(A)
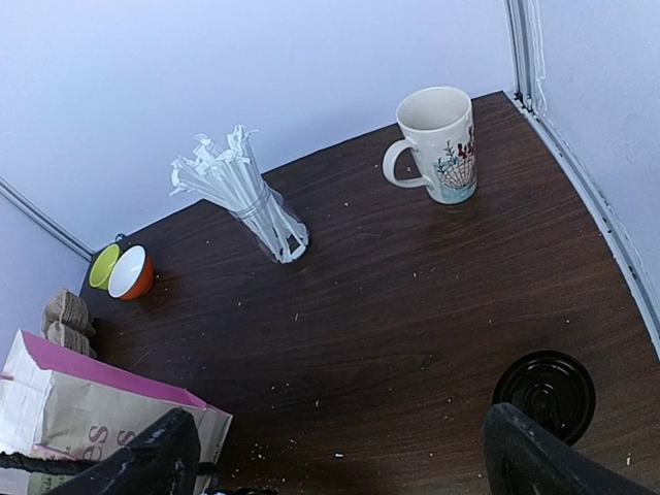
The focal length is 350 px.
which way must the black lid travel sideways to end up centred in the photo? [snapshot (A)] left
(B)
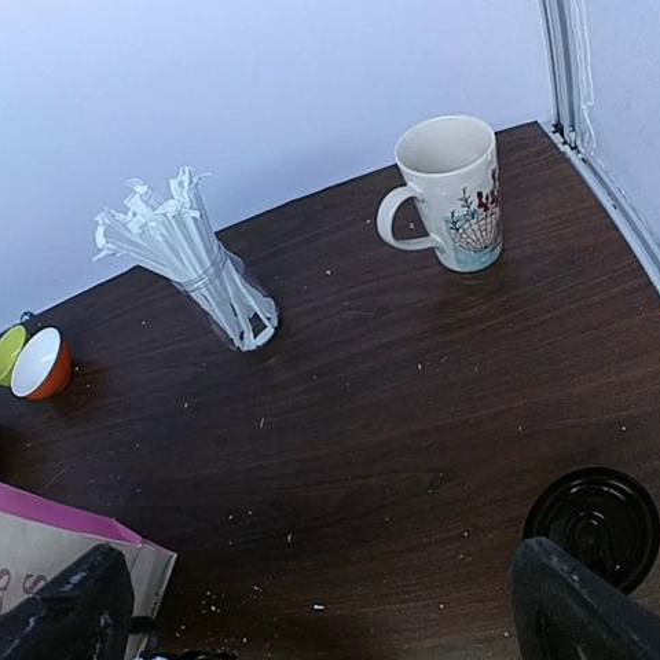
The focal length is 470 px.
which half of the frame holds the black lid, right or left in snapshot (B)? right
